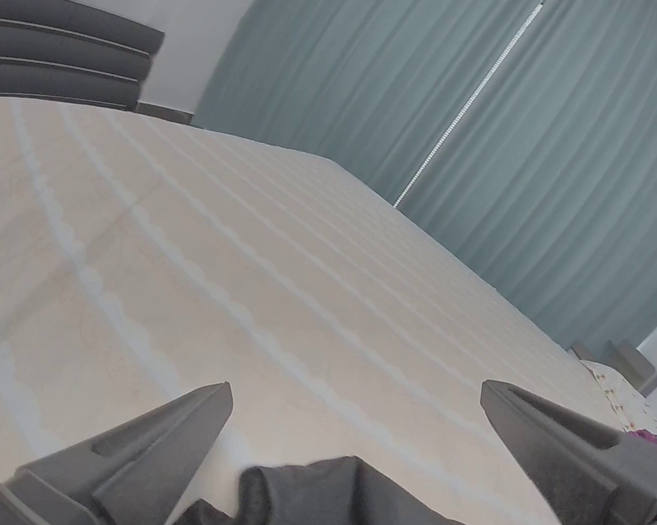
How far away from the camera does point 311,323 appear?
255 millimetres

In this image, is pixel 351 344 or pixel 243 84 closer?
pixel 351 344

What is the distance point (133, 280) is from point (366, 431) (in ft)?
0.67

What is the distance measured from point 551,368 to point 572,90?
1319mm

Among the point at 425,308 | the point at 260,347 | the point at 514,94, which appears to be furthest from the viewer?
the point at 514,94

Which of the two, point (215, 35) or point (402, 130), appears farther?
point (215, 35)

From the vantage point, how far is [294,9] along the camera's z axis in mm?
1334

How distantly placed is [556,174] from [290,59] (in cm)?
164.9

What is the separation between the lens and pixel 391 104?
1.28 meters

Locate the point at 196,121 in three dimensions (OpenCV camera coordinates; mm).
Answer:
(-1036, -1069, 1852)

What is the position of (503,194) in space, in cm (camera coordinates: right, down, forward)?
(86.2, -33.9, 115.8)

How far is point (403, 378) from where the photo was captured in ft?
0.84

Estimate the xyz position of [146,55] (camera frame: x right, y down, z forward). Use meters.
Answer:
(-1.176, -1.276, 1.275)

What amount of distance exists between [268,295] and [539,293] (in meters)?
1.49

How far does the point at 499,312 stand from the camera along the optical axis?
2.359 ft

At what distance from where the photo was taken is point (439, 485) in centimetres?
16.7

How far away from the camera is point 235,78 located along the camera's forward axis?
1626 mm

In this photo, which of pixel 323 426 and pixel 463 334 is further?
pixel 463 334

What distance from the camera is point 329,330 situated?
0.855 ft

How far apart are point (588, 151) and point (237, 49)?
2.24 meters

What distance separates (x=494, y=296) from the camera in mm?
880

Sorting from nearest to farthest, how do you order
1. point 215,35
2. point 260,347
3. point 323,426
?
1. point 323,426
2. point 260,347
3. point 215,35

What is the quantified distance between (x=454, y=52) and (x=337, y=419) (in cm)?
160.9
